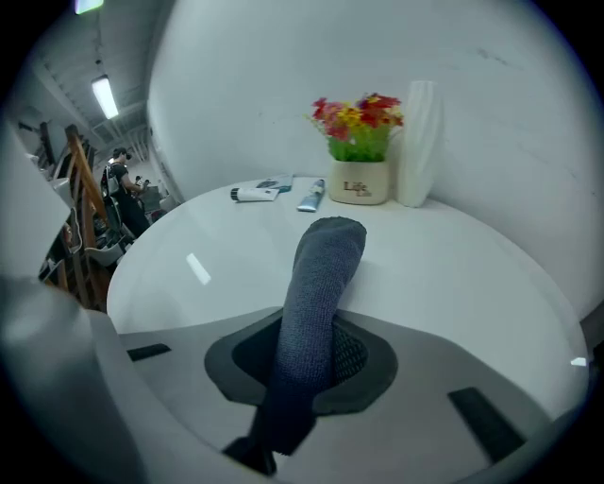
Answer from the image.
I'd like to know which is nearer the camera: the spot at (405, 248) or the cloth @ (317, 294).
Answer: The cloth @ (317, 294)
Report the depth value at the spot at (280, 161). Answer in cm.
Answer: 43.8 cm
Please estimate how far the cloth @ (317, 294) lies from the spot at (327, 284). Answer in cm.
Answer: 0.9 cm
